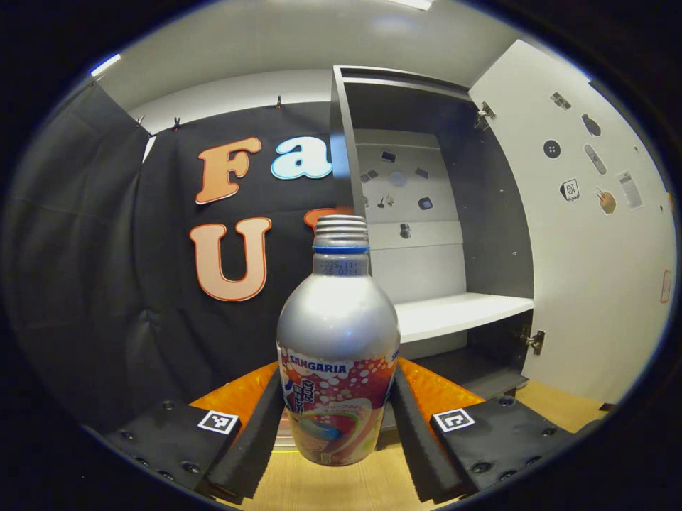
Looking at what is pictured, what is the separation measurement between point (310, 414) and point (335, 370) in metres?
0.041

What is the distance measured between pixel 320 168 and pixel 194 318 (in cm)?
79.4

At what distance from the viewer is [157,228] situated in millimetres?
678

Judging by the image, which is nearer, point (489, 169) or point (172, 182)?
point (489, 169)

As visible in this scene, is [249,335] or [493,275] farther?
[249,335]

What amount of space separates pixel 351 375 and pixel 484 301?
1.611ft

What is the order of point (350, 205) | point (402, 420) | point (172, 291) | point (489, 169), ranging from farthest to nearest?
point (172, 291) → point (489, 169) → point (350, 205) → point (402, 420)

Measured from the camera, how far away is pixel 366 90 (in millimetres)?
422

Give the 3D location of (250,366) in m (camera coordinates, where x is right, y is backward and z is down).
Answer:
(-0.334, -0.703, 0.468)

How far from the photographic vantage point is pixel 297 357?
0.091 m

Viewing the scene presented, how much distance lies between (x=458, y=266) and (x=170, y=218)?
106.0cm

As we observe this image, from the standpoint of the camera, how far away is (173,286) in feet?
2.320

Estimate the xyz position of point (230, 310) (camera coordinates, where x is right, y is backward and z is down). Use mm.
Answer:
(-381, -698, 215)

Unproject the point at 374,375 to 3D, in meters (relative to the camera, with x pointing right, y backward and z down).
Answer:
(0.016, -0.091, 0.063)

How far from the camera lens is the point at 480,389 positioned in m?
0.338

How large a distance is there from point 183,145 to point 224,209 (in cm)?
51.8

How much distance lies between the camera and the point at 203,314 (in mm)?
697

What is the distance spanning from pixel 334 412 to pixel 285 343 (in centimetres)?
5.0

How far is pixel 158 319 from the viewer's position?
627 millimetres

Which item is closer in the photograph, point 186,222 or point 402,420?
point 402,420

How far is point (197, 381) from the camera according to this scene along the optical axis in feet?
2.189

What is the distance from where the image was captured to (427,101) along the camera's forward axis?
0.457 m

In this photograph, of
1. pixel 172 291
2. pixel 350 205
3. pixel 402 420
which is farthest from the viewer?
pixel 172 291
